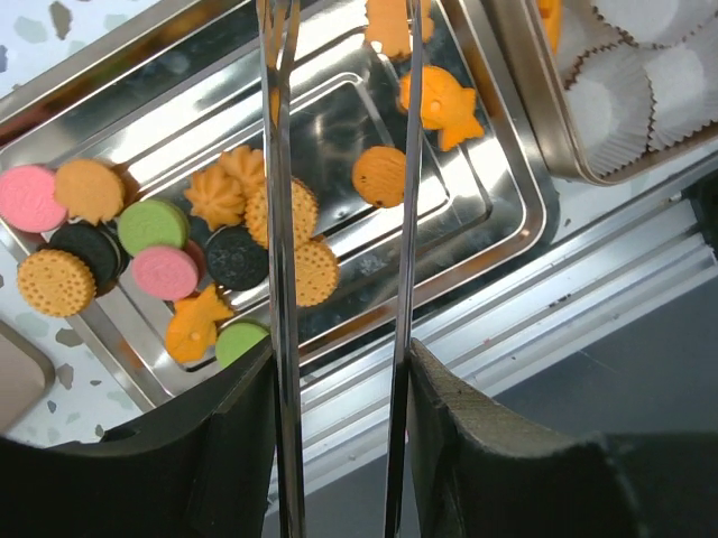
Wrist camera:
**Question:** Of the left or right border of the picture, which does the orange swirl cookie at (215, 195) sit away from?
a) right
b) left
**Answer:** a) right

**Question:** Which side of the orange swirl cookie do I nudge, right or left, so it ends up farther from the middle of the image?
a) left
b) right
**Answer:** b) right

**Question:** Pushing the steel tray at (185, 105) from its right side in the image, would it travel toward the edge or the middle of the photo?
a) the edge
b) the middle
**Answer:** a) the edge

